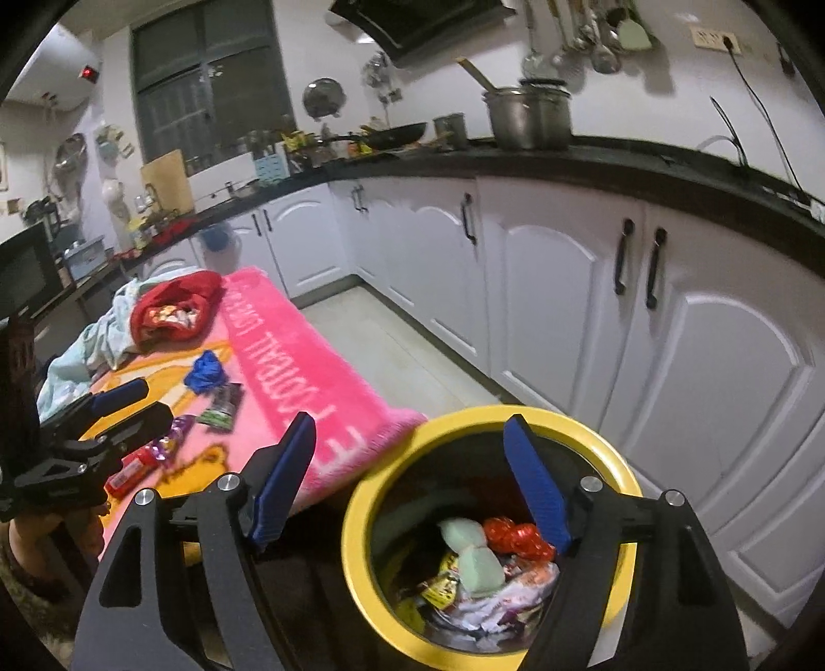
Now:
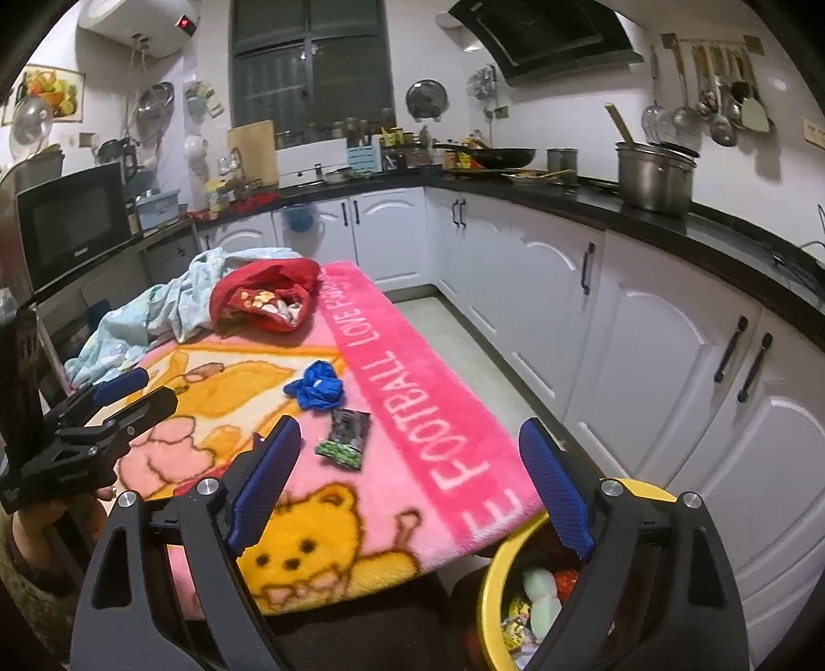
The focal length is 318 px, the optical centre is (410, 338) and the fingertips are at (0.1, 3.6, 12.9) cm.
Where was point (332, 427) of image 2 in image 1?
[212, 400]
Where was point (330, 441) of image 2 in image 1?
[207, 410]
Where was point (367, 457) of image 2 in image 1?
[238, 419]
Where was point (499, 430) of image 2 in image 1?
[351, 376]
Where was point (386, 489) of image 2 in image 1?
[248, 442]
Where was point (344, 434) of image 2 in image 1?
[218, 403]
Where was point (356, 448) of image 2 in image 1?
[227, 412]
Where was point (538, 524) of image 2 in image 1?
[400, 461]
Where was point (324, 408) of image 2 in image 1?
[209, 387]
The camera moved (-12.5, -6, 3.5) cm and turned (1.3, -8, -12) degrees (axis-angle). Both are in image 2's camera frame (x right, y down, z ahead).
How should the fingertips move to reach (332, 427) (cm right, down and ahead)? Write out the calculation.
In image 1: (212, 400)
Lens distortion: too large to triangulate
Depth ≈ 33.1 cm
Right of the camera ≈ -8.5 cm
Down from the camera ≈ 9.7 cm
From the fingertips = (right, down, depth) − fingertips = (-8.5, 9.7, 33.1) − (0.1, 3.6, 12.9) = (-8.6, 6.1, 20.2) cm
Between the fingers? no
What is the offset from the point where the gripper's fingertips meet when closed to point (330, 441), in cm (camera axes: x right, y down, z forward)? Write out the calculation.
In image 1: (207, 410)
Lens distortion: too large to triangulate
Depth ≈ 30.5 cm
Right of the camera ≈ -8.1 cm
Down from the camera ≈ 10.4 cm
From the fingertips = (right, down, depth) − fingertips = (-8.1, 10.4, 30.5) − (0.1, 3.6, 12.9) = (-8.2, 6.8, 17.6) cm
Between the fingers? no
